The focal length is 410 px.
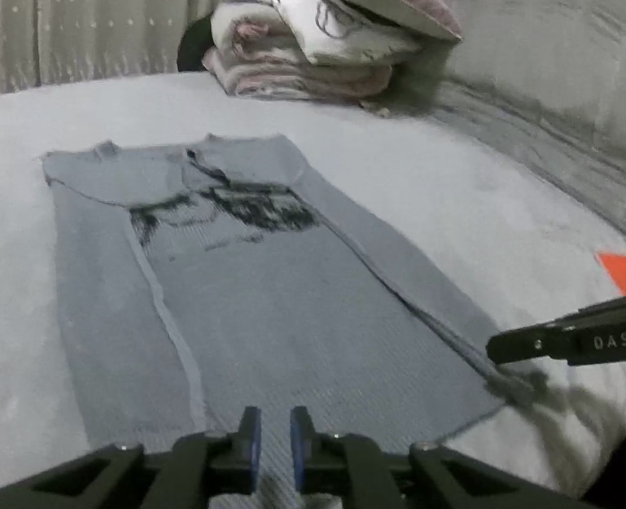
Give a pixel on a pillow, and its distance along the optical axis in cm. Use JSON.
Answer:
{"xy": [322, 53], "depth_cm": 92.2}

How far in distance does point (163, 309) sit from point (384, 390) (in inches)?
5.59

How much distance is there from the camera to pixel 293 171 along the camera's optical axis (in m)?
0.482

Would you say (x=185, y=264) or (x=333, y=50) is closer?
(x=185, y=264)

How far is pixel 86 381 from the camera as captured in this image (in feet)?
0.598

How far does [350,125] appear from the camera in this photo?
825 mm

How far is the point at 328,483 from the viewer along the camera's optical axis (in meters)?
0.088

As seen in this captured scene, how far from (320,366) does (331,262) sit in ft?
0.376

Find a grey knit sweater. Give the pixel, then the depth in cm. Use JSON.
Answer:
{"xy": [267, 306], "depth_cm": 26.5}

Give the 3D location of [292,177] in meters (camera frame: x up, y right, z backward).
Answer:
(0.089, -0.023, -0.469)

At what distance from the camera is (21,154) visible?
0.500m

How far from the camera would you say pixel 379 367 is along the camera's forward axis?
234mm

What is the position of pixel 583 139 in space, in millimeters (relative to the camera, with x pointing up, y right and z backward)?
(240, 523, -648)

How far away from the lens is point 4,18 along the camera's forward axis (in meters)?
1.576

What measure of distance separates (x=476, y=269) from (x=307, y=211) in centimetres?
17.2

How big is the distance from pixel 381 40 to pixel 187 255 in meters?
0.924

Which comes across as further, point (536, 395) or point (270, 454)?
point (536, 395)

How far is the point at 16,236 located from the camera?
0.300m

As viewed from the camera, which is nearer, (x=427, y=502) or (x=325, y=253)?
(x=427, y=502)
